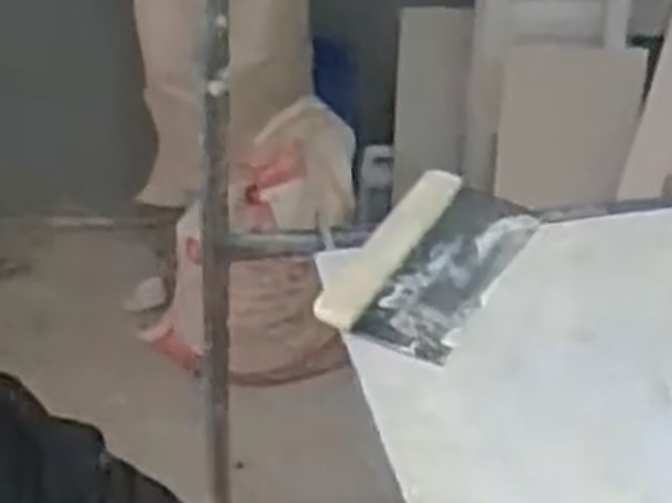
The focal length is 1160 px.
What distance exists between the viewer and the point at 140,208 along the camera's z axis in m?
2.612

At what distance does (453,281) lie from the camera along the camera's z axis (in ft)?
3.312

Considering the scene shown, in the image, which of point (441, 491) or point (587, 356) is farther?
point (587, 356)

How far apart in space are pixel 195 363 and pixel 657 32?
114.1 cm

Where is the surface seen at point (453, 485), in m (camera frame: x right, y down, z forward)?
(0.086, 0.171, 0.840)

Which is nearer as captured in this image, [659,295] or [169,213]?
[659,295]

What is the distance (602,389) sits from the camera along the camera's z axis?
91.8 cm

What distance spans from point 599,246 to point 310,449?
4.645ft

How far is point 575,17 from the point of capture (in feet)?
7.698

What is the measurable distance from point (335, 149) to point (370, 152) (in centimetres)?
50.5

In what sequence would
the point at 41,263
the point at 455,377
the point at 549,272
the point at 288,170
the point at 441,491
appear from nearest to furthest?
the point at 441,491, the point at 455,377, the point at 549,272, the point at 288,170, the point at 41,263

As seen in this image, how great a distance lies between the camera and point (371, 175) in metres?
2.720

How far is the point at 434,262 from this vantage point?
3.365 ft

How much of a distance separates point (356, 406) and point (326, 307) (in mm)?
1367

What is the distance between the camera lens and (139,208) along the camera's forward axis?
8.565 feet

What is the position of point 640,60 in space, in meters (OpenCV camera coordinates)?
(0.623, -0.392, 2.328)

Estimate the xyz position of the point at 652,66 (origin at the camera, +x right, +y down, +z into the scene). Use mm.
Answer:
(650, -380, 2332)

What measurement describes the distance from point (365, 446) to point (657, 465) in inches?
60.14

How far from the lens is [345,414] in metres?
2.324

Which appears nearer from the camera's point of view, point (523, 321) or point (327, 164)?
point (523, 321)

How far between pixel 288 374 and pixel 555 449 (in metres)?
1.454

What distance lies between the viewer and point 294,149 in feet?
7.166

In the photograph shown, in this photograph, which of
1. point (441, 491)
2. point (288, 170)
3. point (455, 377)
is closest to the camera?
point (441, 491)
